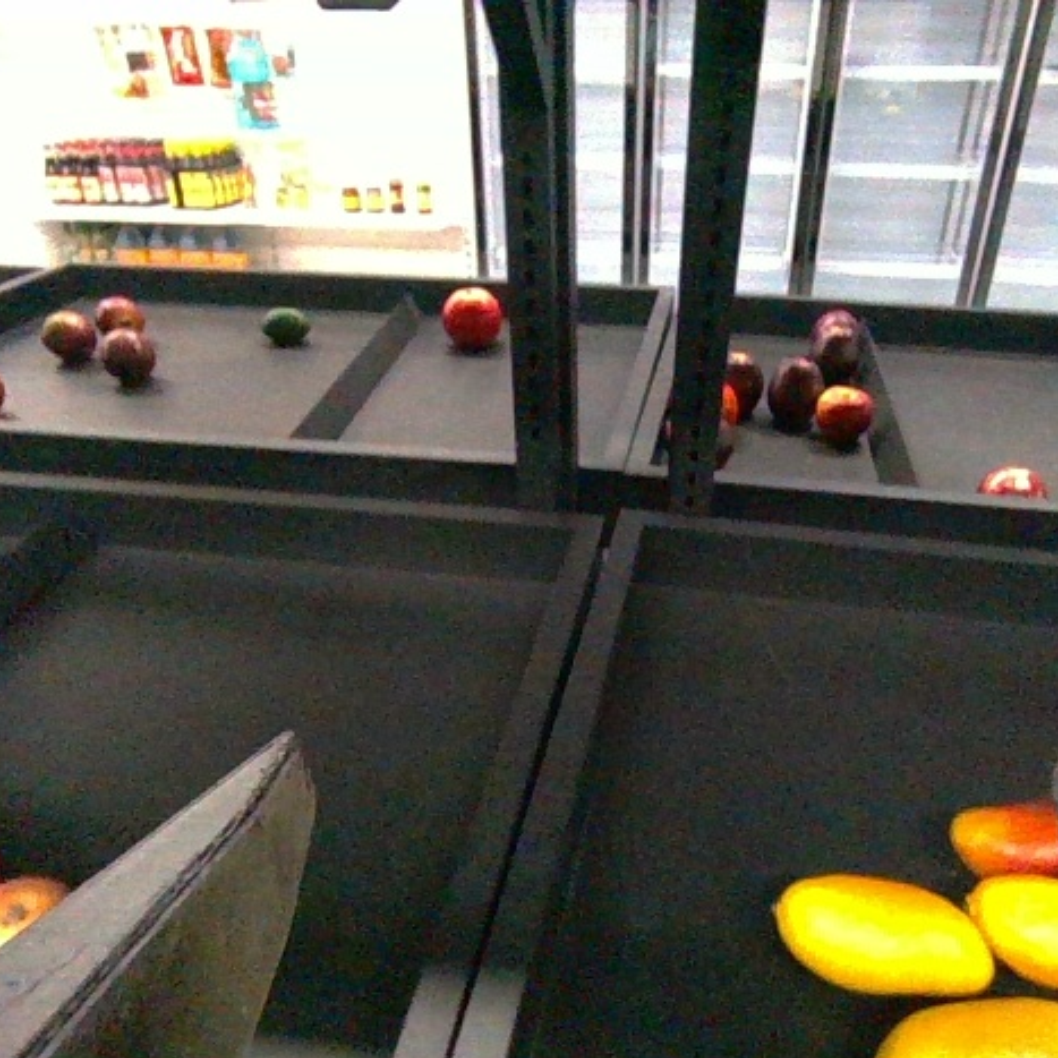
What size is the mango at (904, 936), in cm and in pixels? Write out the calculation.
Real size ≈ 11.4 cm
Edge pixels: (781, 930), (984, 941)
Apparent size = √((984 - 781)² + (941 - 930)²) = 203 px
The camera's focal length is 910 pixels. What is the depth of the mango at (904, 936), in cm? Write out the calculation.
Distance = focal length × real size / apparent size = 910 × 11.4 / 203 = 51.1 cm
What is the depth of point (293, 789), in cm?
9.7
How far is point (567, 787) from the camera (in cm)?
58.8
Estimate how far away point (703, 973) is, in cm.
52.8
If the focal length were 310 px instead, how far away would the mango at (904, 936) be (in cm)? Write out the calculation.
Distance = focal length × real size / apparent size = 310 × 11.4 / 203 = 17.4 cm
